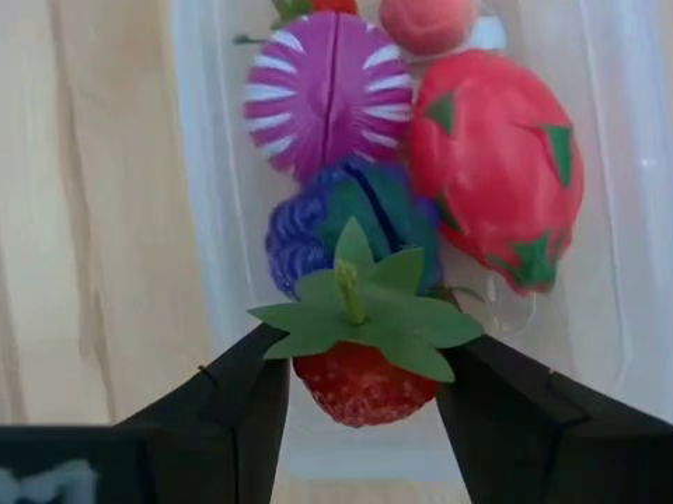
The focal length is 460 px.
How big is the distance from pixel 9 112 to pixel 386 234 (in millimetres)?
192

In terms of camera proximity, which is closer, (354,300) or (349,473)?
(354,300)

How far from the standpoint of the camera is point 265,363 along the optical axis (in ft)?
0.253

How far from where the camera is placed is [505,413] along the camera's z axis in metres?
0.071

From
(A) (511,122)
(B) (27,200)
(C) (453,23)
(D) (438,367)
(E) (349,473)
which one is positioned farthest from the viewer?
(B) (27,200)

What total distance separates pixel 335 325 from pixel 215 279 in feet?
0.366

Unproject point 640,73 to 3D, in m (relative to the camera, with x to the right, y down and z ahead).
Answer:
(0.103, -0.061, 0.158)

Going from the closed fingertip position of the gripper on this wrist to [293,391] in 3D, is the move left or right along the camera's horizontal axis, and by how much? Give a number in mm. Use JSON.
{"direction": "left", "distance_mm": 22}

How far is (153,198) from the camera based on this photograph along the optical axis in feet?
0.615

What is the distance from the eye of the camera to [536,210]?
0.393ft

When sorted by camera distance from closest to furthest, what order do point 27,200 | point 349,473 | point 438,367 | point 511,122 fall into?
point 438,367 < point 511,122 < point 349,473 < point 27,200

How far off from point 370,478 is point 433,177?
0.390 feet

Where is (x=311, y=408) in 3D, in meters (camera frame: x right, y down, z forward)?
(-0.010, 0.061, 0.177)

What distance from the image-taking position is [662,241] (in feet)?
0.516

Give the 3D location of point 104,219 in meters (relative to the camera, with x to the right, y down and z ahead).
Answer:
(-0.101, -0.014, 0.191)

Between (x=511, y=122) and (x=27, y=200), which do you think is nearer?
(x=511, y=122)

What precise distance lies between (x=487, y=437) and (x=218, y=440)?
46 mm

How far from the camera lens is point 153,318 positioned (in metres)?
0.188

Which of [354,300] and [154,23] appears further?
[154,23]

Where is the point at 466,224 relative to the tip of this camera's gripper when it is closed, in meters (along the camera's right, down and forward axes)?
(0.030, -0.027, 0.018)

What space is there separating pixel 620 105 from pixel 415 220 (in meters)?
0.097

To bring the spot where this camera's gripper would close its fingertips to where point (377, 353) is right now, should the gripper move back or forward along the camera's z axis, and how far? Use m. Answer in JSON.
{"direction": "back", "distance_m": 0.027}

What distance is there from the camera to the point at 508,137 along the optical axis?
0.118 m

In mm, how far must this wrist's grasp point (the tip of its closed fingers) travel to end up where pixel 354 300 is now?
30

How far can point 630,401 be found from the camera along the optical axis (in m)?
0.160

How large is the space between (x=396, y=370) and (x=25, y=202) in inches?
7.69

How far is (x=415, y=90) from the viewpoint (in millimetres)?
150
